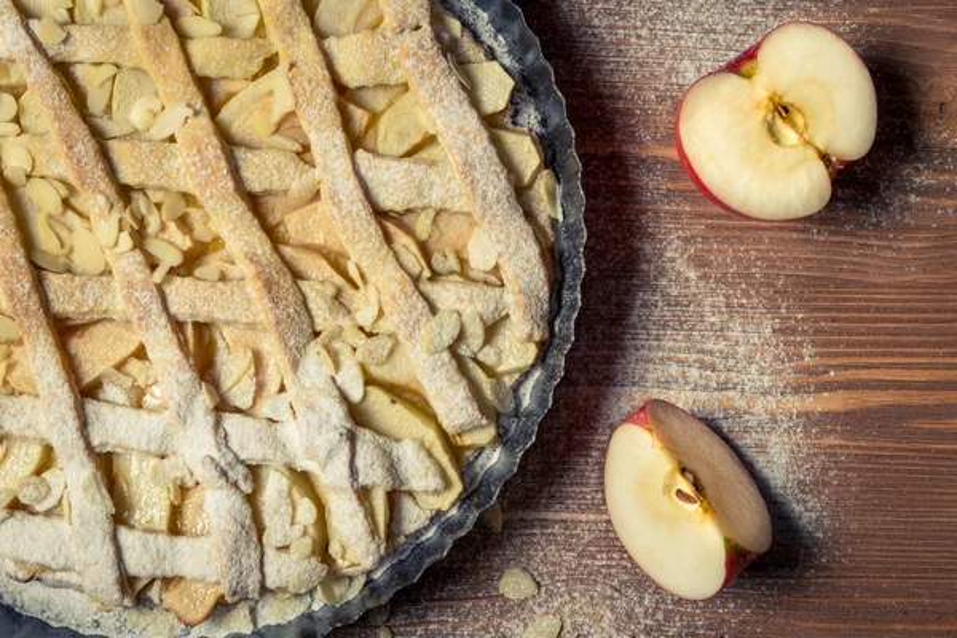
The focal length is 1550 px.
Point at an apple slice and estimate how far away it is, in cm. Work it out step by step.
Pixel: (779, 123)
Edge pixels: (701, 189), (858, 56)
Size in pixels = √((858 − 701)² + (189 − 56)²) = 206 px
True size ≈ 8.0 cm
Depth = focal length × true size ÷ size in pixels = 1550 × 8.0 ÷ 206 = 60.2 cm
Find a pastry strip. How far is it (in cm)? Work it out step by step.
Pixel: (265, 287)
Edge pixels: (131, 0), (375, 560)
Size in pixels = √((375 − 131)² + (560 − 0)²) = 611 px
True size ≈ 21.3 cm
Depth = focal length × true size ÷ size in pixels = 1550 × 21.3 ÷ 611 = 54.0 cm
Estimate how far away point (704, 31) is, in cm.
64.3
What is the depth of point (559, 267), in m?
0.589
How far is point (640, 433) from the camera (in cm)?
61.2
